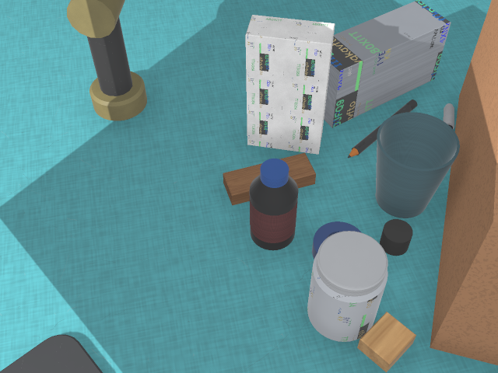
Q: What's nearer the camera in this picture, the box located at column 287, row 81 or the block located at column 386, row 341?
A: The block.
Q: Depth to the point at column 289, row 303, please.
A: ~67 centimeters.
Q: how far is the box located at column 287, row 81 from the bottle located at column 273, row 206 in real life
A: ~16 centimeters.
